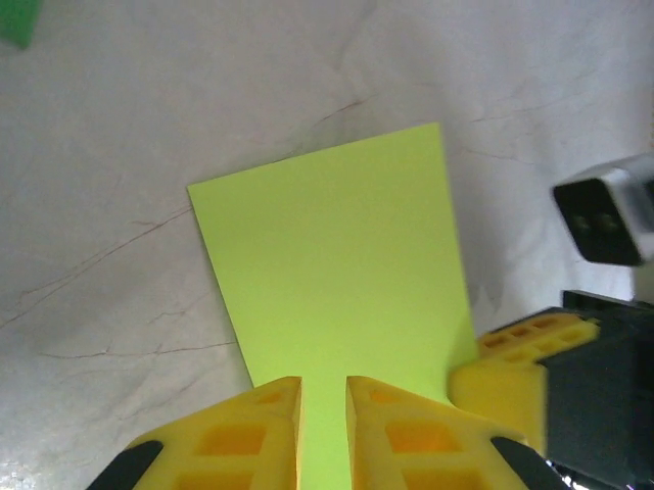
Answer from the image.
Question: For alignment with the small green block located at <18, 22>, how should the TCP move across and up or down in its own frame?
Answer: 2.9 inches to the left, 3.1 inches up.

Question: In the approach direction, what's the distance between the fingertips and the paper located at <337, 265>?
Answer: 2.7 inches.

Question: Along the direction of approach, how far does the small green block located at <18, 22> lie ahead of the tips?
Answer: 1.6 inches.

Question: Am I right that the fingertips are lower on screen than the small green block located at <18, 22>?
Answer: Yes.

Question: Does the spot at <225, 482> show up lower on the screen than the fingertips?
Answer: Yes.

